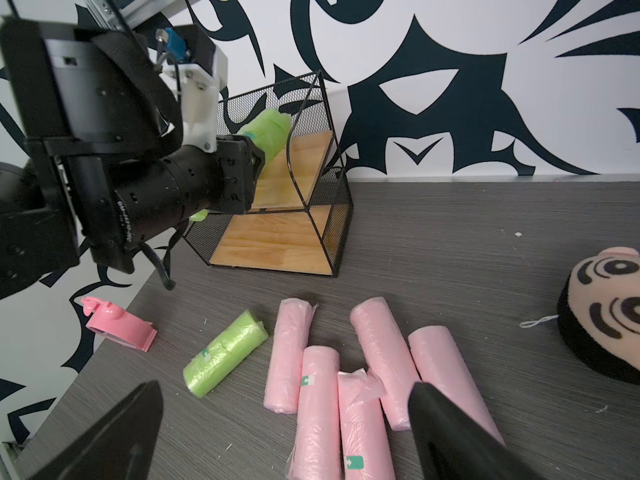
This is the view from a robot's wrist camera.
fingertips to the lime-green roll at <244, 335> (inches): 13.2
axial distance tip to the labelled pink roll at <382, 342> (inches): 7.2
TCP approach offset of the plush doll (inches): 5.2
